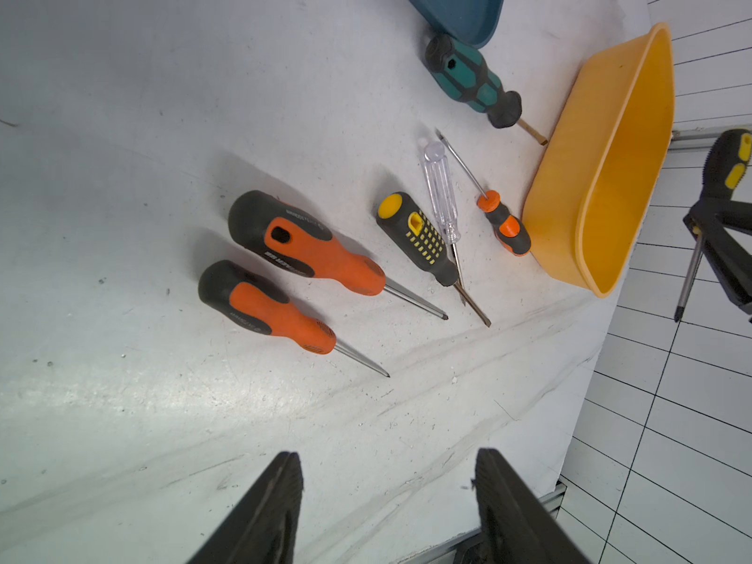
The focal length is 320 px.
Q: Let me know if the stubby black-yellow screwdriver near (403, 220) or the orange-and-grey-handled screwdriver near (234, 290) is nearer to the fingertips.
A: The orange-and-grey-handled screwdriver.
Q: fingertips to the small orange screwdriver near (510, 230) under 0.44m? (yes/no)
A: Yes.
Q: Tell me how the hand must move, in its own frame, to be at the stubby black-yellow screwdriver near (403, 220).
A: 0.015m to the right, 0.031m up, 0.132m forward.
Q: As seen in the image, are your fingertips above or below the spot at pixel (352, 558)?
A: Above.
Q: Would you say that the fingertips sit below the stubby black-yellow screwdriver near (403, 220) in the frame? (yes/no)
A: Yes.
